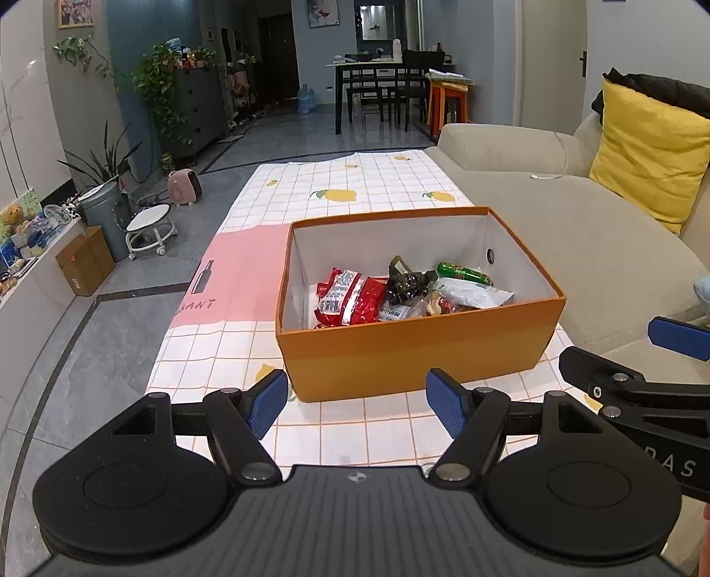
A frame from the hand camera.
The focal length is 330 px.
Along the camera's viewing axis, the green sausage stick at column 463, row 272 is 46 cm out.
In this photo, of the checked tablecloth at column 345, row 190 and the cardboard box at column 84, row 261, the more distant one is the cardboard box.
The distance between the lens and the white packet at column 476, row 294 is 40 cm.
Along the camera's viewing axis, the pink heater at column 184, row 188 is 177 cm out.
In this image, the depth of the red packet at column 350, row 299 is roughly 40 cm.
